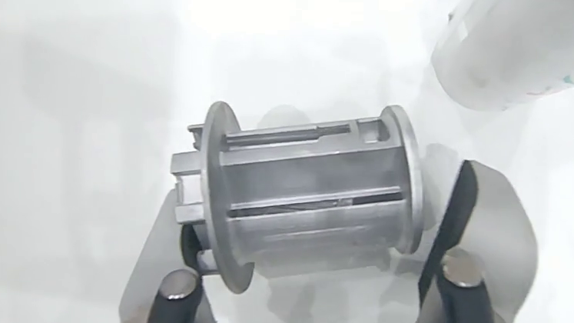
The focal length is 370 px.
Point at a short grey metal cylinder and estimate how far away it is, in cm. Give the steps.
Location: (293, 196)
Opposite edges: (179, 202), (421, 177)
Span in pixels = √((421 − 179)² + (202 − 177)²) = 243 px
Real span ≈ 6.5 cm
Depth = focal length × real span / span in pixels = 370 × 6.5 / 243 = 9.9 cm
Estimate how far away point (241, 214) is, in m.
0.102
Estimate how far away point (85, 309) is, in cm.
15.3
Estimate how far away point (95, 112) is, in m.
0.145
